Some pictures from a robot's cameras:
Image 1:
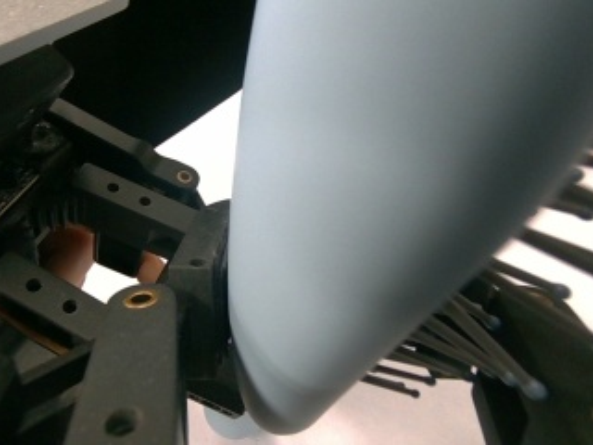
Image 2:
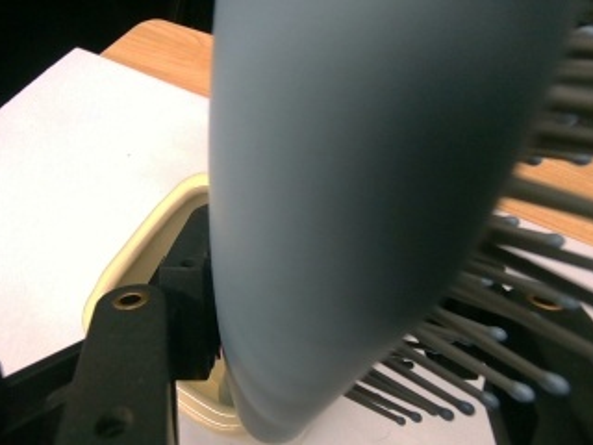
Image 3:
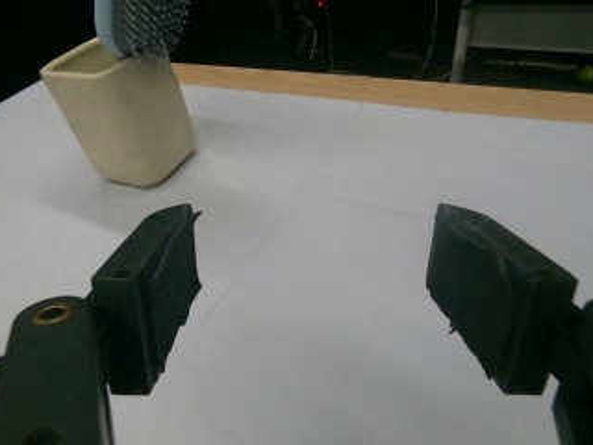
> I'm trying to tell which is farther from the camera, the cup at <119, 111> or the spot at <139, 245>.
Probably the cup at <119, 111>.
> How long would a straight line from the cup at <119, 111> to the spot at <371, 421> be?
Best guess: 26.8 cm.
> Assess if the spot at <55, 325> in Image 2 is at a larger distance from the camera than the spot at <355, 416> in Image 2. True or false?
True
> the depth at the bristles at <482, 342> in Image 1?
Maybe 6.8 cm.
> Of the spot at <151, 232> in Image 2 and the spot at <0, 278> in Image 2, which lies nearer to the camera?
Looks like the spot at <151, 232> in Image 2.
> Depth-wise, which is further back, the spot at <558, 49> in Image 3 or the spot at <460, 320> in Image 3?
The spot at <558, 49> in Image 3, I'd say.
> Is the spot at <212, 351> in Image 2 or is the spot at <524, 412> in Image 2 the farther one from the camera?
The spot at <212, 351> in Image 2 is deeper.
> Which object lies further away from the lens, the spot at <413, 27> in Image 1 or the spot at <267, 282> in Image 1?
My answer is the spot at <267, 282> in Image 1.
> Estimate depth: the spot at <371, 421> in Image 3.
The spot at <371, 421> in Image 3 sits about 19.2 cm away.
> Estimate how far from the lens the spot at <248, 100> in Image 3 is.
Its depth is about 45.6 cm.
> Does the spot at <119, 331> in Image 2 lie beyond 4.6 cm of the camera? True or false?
True
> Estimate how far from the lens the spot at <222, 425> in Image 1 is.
Its depth is about 20.1 cm.
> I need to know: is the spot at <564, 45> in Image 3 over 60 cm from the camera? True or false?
True
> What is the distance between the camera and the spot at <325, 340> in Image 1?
About 6.3 cm from the camera.
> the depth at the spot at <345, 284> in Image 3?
I'd estimate 25.2 cm.
